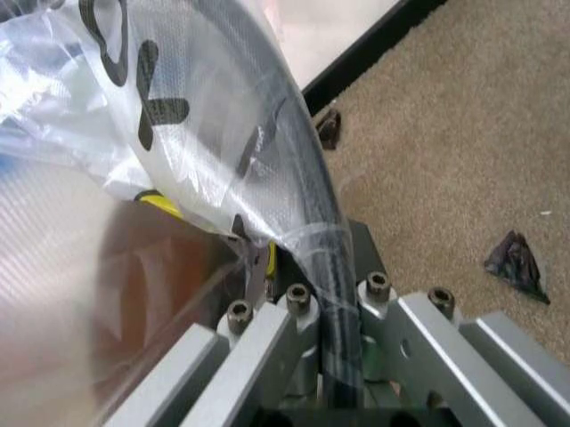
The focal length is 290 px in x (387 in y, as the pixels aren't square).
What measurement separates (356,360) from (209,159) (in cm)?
6.4

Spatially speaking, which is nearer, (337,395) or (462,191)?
(337,395)

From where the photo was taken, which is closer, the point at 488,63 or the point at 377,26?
the point at 488,63

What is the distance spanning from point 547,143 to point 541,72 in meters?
0.077

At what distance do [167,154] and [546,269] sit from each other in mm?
371

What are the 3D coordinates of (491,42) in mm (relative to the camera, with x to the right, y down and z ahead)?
(292, -183, 400)

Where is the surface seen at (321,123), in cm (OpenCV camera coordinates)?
(7.0, -12.7, 52.6)

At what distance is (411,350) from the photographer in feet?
0.241

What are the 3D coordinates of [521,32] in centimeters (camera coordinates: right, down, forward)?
(31.9, -18.4, 38.1)

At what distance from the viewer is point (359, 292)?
0.092 metres

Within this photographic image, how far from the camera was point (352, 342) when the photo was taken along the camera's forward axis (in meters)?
0.086

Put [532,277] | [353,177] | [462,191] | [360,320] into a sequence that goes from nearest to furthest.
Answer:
[360,320]
[532,277]
[462,191]
[353,177]

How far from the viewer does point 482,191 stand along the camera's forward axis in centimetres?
35.0

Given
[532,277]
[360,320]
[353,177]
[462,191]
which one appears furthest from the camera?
[353,177]

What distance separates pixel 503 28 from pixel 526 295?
0.924 ft

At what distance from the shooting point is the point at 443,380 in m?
0.062

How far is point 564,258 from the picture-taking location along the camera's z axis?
11.39 inches

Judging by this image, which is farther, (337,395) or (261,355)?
(337,395)

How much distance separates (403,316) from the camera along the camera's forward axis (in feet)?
0.250

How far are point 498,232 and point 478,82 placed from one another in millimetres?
168

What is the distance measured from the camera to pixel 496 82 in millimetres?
381

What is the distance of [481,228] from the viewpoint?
0.339m

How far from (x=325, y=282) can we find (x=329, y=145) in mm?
437
